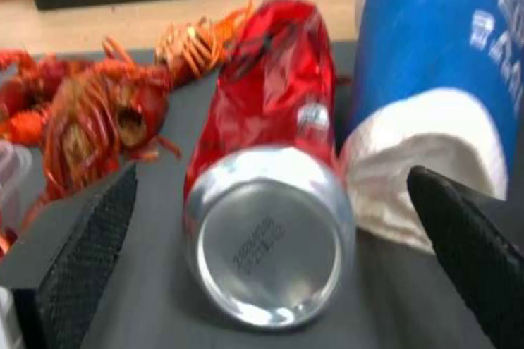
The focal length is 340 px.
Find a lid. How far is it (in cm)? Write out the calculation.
Location: (269, 221)
Edge pixels: (188, 248), (355, 225)
Size in pixels = √((355 - 188)² + (248 - 225)²) = 169 px
Actual size ≈ 5.4 cm
Depth = focal length × actual size / size in pixels = 340 × 5.4 / 169 = 10.9 cm
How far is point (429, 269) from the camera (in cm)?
13.6
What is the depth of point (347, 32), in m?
0.32
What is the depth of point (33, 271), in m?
0.08
